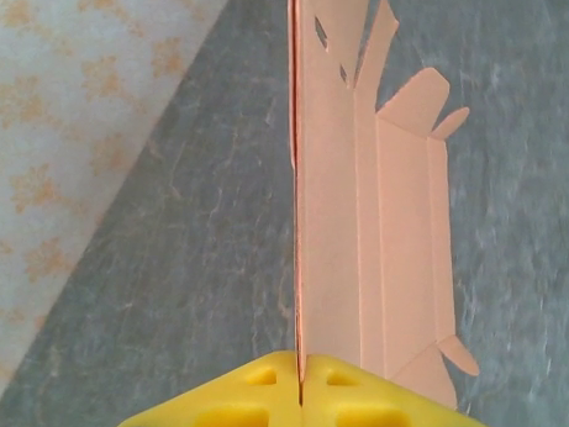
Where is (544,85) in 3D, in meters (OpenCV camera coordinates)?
(0.246, -0.121, 0.447)

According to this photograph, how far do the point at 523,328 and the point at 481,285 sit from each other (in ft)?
0.15

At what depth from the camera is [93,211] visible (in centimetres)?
60.4

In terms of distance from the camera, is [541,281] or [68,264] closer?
[541,281]

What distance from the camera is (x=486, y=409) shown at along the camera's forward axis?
1.266ft

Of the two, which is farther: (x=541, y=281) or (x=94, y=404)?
(x=94, y=404)

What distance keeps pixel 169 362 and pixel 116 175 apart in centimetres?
24.5

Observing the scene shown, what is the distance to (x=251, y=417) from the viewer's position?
2.87 inches

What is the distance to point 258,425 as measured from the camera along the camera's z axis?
73 mm

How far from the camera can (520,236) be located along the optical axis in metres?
0.41

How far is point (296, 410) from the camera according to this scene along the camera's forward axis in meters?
0.07

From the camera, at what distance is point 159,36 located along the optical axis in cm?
58.9

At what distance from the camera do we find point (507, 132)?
1.468 ft

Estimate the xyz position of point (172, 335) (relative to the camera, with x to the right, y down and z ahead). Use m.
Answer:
(-0.118, 0.128, 0.519)

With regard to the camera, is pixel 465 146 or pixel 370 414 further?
pixel 465 146

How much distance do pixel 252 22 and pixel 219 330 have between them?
1.265 ft

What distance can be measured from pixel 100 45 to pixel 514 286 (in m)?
0.48
